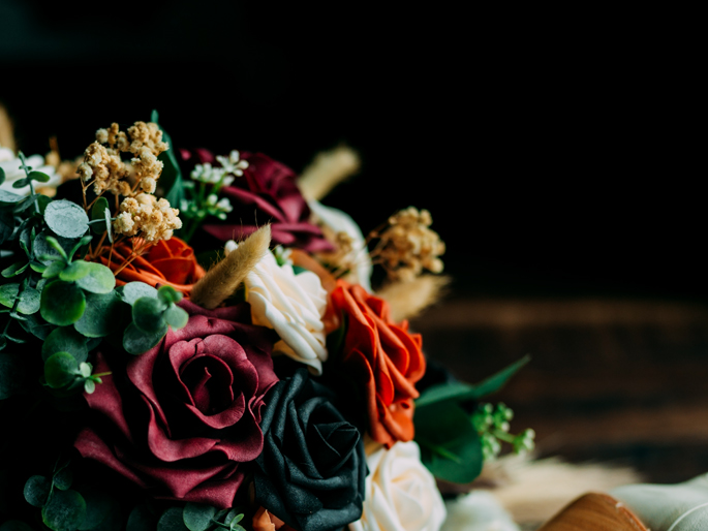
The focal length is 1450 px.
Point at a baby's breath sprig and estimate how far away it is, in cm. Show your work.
Position in the image: (211, 190)
Edges: (184, 236), (234, 151)
Size in the image = √((234 − 184)² + (236 − 151)²) = 99 px
Physical size ≈ 4.5 cm
Depth = focal length × physical size ÷ size in the image = 1450 × 4.5 ÷ 99 = 65.9 cm
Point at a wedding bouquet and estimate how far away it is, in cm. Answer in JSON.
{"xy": [164, 386], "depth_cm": 57.3}
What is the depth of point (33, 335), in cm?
57.5
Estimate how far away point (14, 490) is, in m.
0.618
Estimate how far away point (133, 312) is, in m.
0.566
